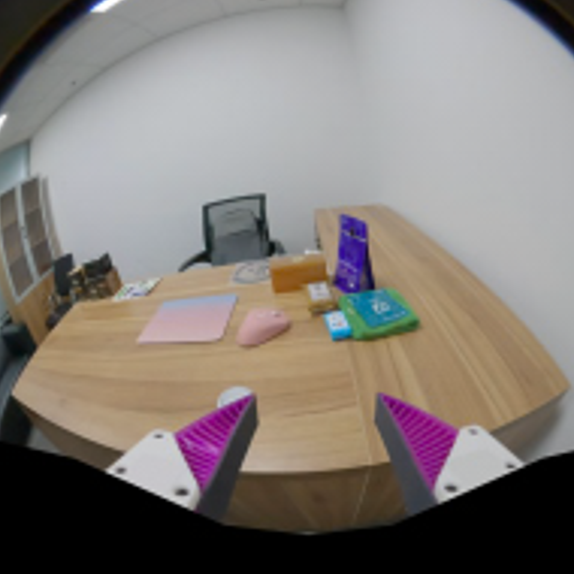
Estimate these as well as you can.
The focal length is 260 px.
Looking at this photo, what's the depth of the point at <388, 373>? about 418 millimetres
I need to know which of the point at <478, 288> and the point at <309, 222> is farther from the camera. the point at <309, 222>
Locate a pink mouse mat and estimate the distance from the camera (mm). <188, 321>, 667 millimetres
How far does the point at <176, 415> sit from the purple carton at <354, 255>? about 521 millimetres
